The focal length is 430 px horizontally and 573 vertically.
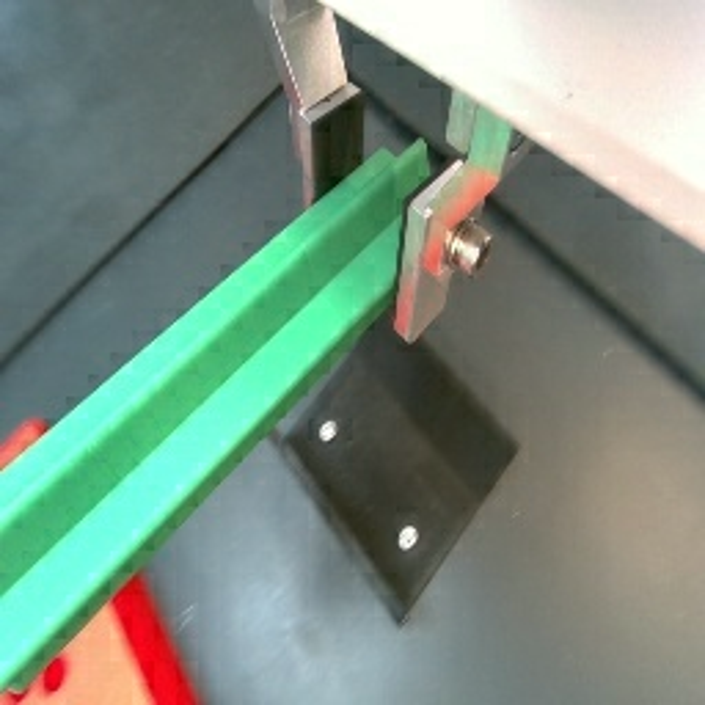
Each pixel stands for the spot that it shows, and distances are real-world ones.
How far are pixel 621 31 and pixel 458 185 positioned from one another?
0.06 meters

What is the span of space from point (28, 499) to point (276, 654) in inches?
8.33

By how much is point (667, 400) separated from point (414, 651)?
0.696 ft

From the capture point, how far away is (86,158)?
0.35 meters

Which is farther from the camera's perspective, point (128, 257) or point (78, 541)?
point (128, 257)

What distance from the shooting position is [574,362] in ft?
1.01

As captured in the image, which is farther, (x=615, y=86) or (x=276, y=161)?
(x=276, y=161)

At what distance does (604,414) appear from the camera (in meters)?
0.29

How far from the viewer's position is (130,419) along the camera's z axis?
0.11 meters

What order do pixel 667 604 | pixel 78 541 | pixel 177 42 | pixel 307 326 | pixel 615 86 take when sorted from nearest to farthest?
1. pixel 615 86
2. pixel 78 541
3. pixel 307 326
4. pixel 667 604
5. pixel 177 42

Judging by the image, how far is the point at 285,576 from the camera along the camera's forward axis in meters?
0.28

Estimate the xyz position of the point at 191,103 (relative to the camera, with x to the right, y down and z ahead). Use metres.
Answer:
(-0.136, -0.169, 0.382)

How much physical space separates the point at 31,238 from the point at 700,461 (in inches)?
19.99

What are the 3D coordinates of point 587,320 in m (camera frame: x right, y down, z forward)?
(0.179, -0.019, 0.315)

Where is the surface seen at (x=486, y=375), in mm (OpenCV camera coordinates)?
(102, 11, 311)

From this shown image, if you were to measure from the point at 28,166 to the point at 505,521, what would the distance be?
1.346 ft

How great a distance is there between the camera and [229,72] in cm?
39.2

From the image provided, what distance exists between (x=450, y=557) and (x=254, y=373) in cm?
20.3

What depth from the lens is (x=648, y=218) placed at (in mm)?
288

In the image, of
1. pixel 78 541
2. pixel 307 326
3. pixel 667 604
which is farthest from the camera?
pixel 667 604

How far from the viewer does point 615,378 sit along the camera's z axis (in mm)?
299

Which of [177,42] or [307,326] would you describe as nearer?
[307,326]

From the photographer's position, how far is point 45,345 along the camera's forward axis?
36.3cm
